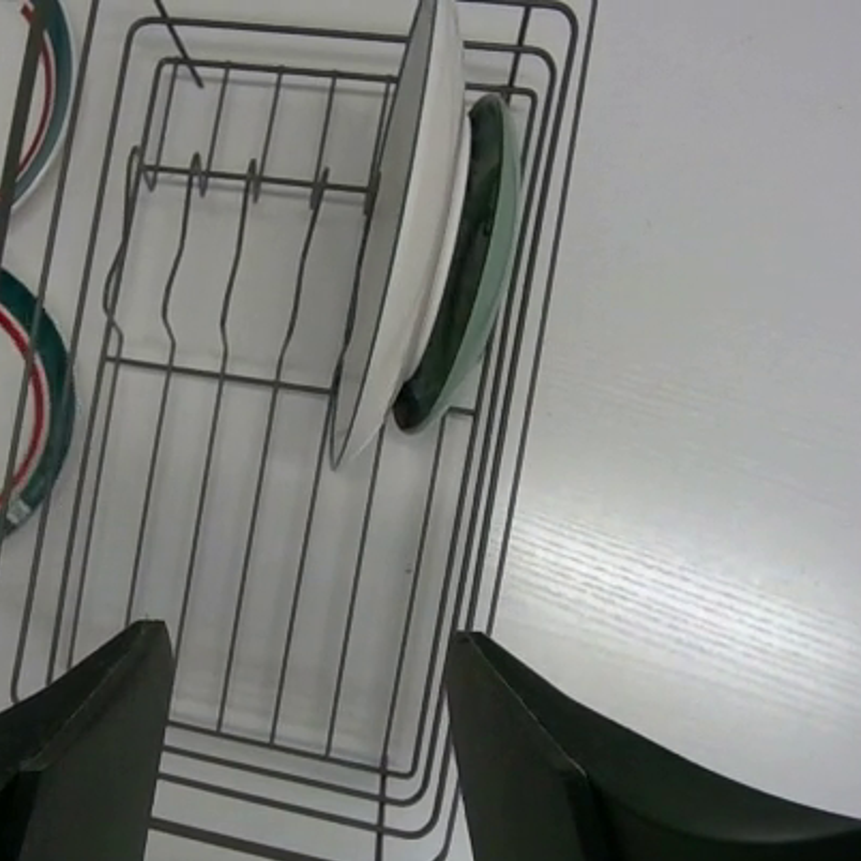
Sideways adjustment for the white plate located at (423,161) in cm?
4.0 to the right
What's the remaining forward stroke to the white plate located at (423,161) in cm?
19.1
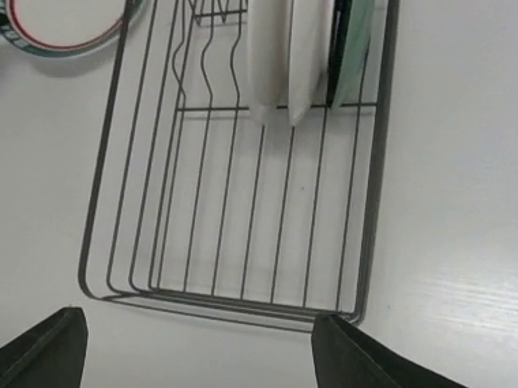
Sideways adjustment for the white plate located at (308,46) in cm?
8.0 to the right
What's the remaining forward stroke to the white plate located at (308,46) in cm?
27.8
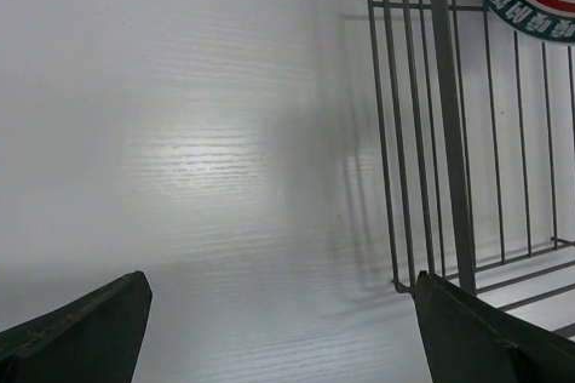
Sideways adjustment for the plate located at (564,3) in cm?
18.2 to the right
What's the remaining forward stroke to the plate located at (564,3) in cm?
22.6
